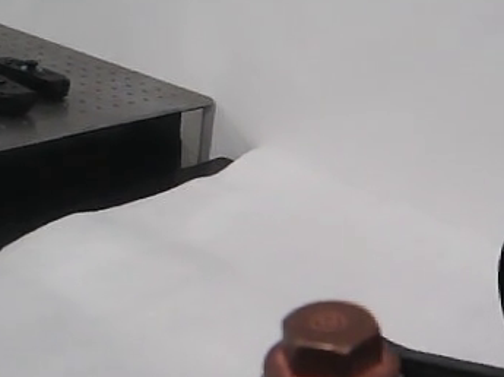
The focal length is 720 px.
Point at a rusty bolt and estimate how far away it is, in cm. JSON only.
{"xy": [330, 358], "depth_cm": 9.3}
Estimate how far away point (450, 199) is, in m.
0.790
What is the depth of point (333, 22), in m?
0.793
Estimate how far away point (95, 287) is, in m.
0.566
